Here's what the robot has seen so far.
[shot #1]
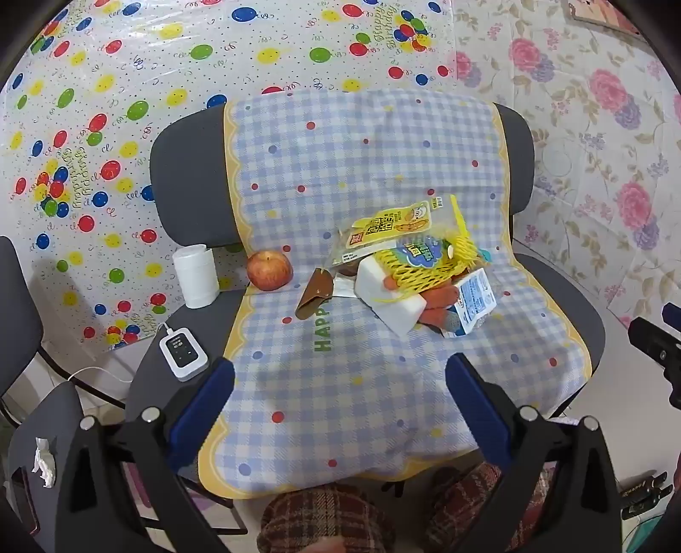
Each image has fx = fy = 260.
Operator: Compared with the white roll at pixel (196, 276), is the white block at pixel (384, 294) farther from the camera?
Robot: no
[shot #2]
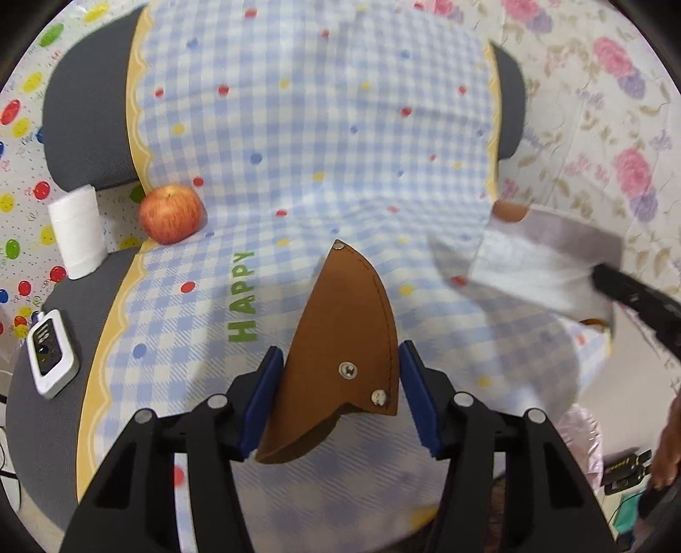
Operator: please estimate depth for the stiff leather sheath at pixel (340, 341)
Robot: I'd say 4.7 inches.
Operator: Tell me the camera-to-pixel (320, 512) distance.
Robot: I'd estimate 4.1 inches.
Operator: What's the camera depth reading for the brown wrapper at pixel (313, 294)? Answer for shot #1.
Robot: About 16.7 inches.
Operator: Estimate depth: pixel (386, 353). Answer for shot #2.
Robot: The camera is 4.6 inches from pixel (386, 353).
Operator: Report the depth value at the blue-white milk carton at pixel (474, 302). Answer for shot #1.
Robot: Depth: 13.7 inches.
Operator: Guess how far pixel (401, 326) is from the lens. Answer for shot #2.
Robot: Its depth is about 7.8 inches.
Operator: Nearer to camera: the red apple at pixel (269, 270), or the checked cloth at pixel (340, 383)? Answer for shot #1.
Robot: The nearer one is the checked cloth.
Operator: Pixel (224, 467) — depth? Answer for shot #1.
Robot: Roughly 8.9 inches.
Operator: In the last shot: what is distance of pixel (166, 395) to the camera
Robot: 5.7 inches or so.
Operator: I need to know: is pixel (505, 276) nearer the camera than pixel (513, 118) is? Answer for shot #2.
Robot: yes
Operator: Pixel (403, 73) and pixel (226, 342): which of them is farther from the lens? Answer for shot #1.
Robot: Pixel (403, 73) sits farther back.
